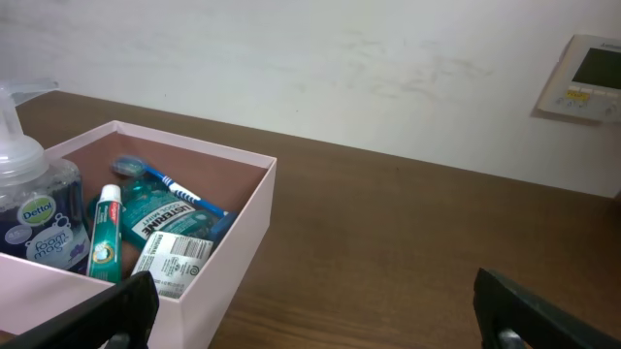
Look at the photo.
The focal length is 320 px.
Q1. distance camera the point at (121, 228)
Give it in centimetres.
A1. Approximately 30.3 cm

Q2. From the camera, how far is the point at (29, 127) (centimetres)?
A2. Approximately 49.7 cm

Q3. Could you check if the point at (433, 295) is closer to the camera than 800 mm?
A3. Yes

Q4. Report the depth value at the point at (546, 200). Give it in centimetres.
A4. Approximately 56.5 cm

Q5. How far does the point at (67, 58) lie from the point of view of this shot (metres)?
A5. Approximately 0.615 m

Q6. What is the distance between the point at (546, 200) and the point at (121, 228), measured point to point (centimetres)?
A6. Approximately 66.8 cm

